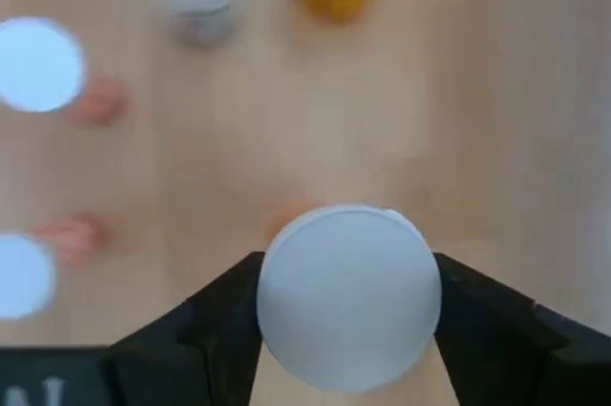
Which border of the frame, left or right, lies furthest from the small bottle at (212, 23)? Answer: Right
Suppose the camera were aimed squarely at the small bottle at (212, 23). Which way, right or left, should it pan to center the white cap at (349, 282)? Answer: Right
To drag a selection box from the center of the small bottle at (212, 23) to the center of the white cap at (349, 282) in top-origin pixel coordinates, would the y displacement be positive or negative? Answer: Positive
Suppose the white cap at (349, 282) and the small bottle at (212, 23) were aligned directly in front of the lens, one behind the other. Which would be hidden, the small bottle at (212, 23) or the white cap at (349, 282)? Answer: The small bottle
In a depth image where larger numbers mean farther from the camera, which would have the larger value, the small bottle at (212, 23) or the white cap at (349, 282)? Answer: The small bottle
